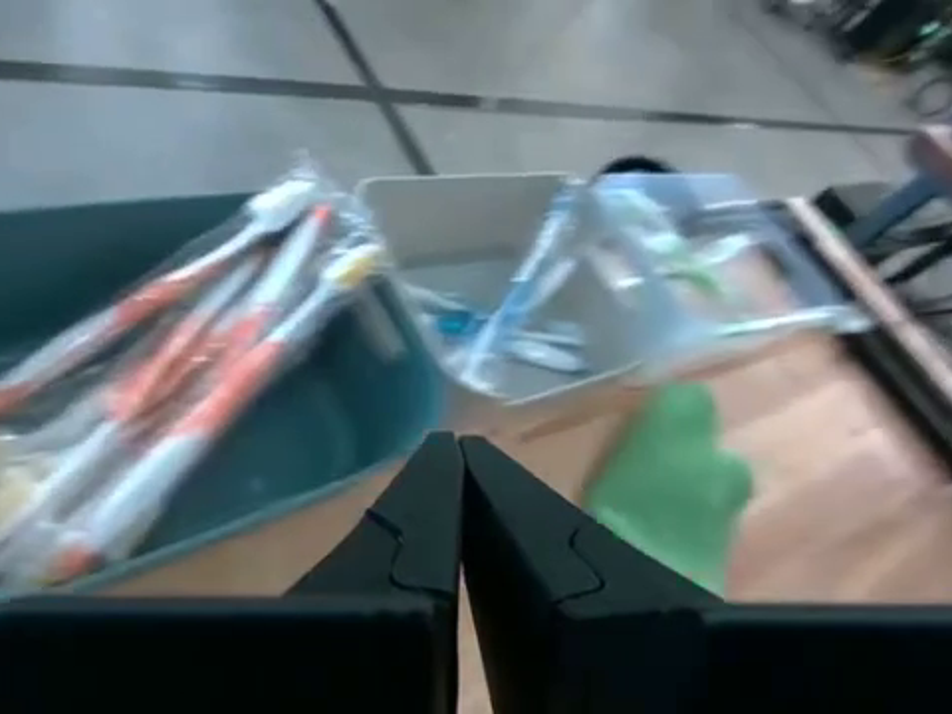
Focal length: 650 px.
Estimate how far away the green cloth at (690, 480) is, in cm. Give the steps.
Physical size: about 8.7 cm
Endpoints: (625, 437), (741, 514)
Apparent size = sqrt((741 - 625)^2 + (514 - 437)^2) = 139 px
Distance from the camera = focal length * physical size / apparent size = 650 * 8.7 / 139 = 40.7 cm
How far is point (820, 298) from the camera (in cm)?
50.6
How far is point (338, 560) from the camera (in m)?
0.065
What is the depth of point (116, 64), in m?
1.706
